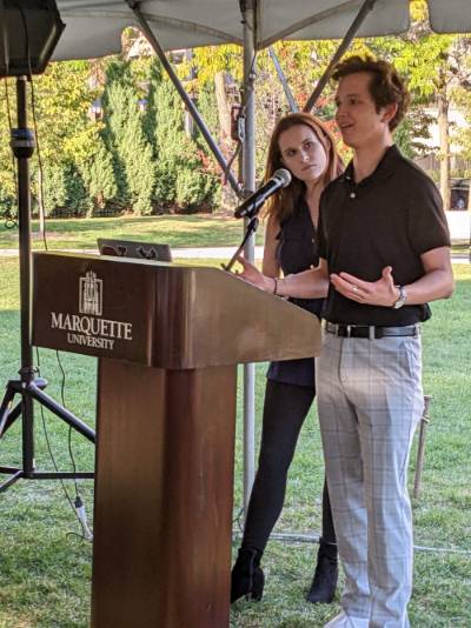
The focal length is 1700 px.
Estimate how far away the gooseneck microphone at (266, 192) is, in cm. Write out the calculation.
Edges: (237, 218), (288, 170)
Actual size across the line of sight ≈ 18.1 cm
Size in pixels = √((288 − 237)² + (218 − 170)²) = 70 px
Depth = focal length × actual size / size in pixels = 1700 × 18.1 / 70 = 439.6 cm
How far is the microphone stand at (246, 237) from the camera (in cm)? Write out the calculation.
Edges: (257, 214), (224, 270)
Actual size across the line of sight ≈ 16.9 cm
Size in pixels = √((257 − 224)² + (270 − 214)²) = 65 px
Depth = focal length × actual size / size in pixels = 1700 × 16.9 / 65 = 442.0 cm
